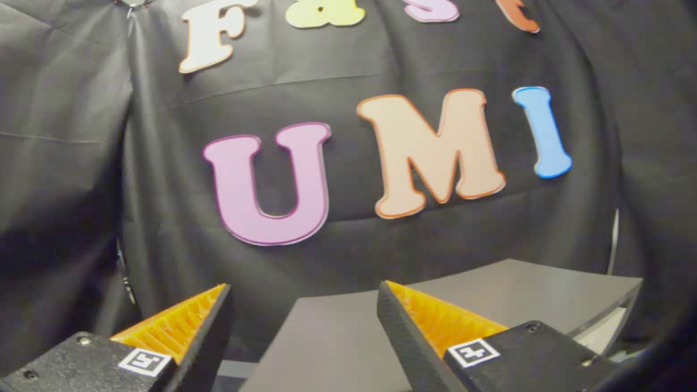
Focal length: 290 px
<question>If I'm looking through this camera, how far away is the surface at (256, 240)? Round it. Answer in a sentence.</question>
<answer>The image puts the surface at (256, 240) at a depth of 23 inches.</answer>
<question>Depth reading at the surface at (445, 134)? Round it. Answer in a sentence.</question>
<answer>The camera's distance to the surface at (445, 134) comes out to 24 inches.</answer>
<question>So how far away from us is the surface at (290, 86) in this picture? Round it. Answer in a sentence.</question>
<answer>The surface at (290, 86) has a depth from the camera of 24 inches.</answer>
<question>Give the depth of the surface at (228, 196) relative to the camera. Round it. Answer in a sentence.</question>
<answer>The image puts the surface at (228, 196) at a depth of 23 inches.</answer>
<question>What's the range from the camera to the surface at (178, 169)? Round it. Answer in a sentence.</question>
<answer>The distance from the camera to the surface at (178, 169) is 23 inches.</answer>
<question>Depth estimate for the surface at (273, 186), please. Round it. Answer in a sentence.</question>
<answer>The camera sees the surface at (273, 186) at a depth of 23 inches.</answer>
